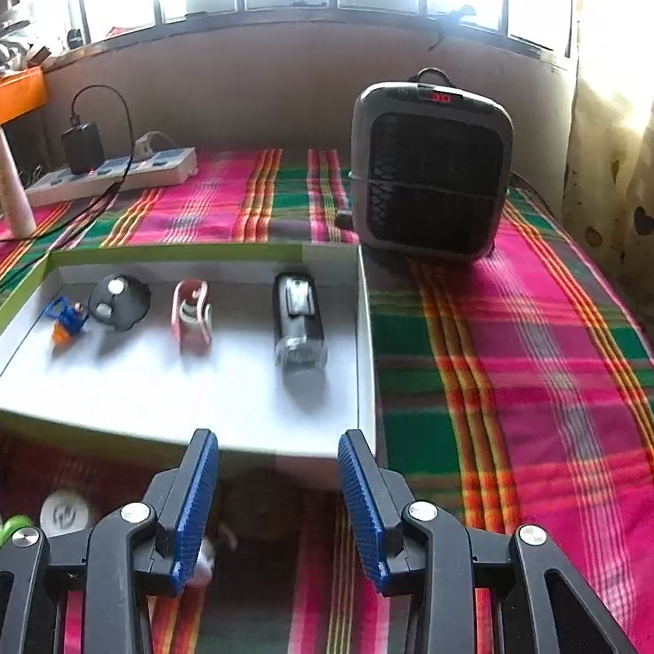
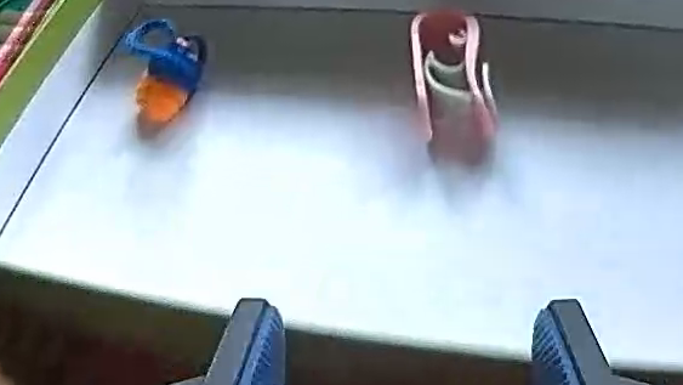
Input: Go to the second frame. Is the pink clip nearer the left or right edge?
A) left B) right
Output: B) right
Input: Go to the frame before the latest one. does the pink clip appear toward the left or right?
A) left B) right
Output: A) left
